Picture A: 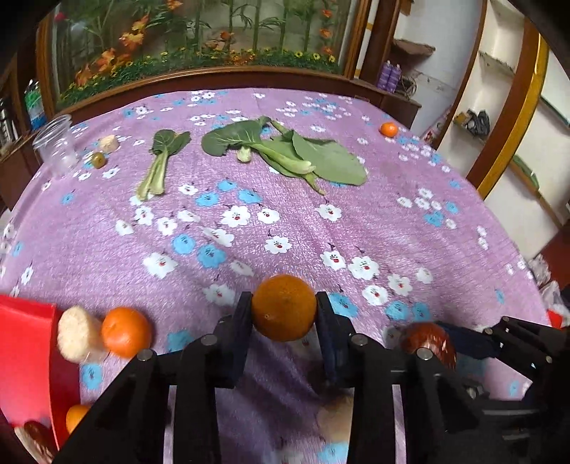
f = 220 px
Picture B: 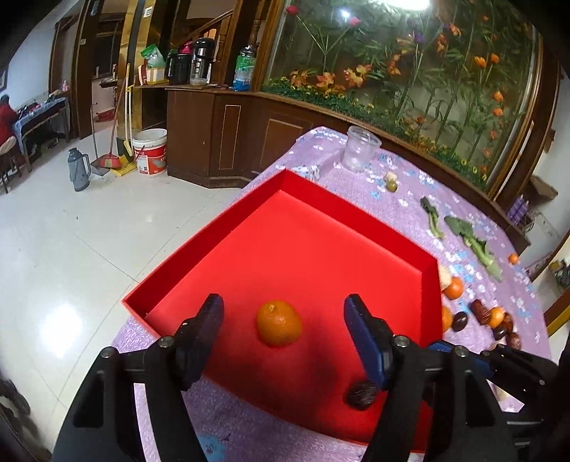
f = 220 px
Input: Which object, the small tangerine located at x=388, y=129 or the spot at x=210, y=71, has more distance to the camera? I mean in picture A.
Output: The spot at x=210, y=71.
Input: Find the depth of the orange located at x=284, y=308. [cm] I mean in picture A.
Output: ~10.1 cm.
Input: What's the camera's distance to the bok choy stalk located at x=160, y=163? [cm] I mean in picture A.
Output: ~21.6 cm.
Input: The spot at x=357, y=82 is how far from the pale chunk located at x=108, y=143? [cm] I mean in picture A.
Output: ~140.2 cm.
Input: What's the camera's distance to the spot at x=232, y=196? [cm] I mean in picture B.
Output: ~154.1 cm.
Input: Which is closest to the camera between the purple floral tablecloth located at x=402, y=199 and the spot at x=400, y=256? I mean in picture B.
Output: The spot at x=400, y=256.
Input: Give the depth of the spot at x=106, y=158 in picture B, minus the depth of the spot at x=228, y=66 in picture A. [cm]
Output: 55.6 cm.
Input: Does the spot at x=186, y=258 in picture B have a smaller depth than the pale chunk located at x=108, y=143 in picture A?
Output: Yes.
